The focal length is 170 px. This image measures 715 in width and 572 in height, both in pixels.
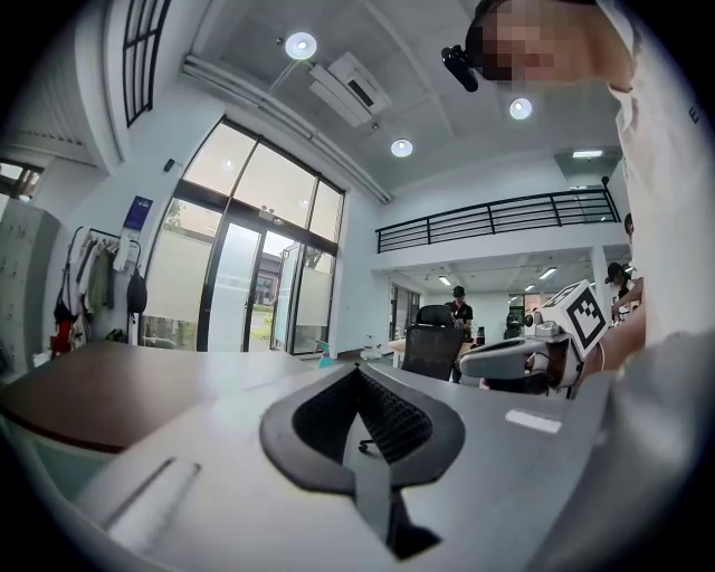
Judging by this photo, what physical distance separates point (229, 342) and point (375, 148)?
5.637 m

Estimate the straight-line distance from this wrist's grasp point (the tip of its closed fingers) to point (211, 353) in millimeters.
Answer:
1076

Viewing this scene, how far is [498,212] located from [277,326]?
18.094ft

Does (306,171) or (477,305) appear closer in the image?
(306,171)

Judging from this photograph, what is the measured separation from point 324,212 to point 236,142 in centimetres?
249.5

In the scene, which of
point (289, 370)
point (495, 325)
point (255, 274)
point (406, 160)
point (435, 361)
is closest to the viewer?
point (289, 370)

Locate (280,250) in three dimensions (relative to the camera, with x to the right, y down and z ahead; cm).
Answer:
(-165.8, -68.3, 348.4)

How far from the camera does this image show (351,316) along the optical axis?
406.8cm

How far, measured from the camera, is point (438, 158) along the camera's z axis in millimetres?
3812

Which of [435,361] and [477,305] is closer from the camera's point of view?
[435,361]

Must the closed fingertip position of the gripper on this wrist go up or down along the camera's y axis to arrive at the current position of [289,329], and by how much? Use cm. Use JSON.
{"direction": "down", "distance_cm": 84.9}

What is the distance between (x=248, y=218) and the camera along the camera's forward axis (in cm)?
255.0

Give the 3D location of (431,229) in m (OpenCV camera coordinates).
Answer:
(1.895, -1.334, 3.995)

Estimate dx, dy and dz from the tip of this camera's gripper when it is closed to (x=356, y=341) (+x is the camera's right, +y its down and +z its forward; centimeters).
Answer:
(-1.1, 145.6, 405.5)

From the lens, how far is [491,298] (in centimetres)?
566.2

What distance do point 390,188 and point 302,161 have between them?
280.0 cm

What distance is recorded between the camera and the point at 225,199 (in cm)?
221.4

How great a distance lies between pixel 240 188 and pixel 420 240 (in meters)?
4.139

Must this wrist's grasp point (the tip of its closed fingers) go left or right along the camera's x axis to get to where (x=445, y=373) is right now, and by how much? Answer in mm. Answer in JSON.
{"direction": "right", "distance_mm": 715}

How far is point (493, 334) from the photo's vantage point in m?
5.314

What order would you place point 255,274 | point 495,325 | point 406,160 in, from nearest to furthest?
point 255,274 → point 406,160 → point 495,325

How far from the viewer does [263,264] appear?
311.8 centimetres

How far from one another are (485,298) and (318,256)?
6430 mm

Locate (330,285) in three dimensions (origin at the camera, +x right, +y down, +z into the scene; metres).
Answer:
(-0.640, 0.081, 3.988)

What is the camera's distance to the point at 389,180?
4782 millimetres

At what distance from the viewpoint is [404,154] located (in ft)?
11.369

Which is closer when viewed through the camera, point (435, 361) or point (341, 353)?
point (435, 361)
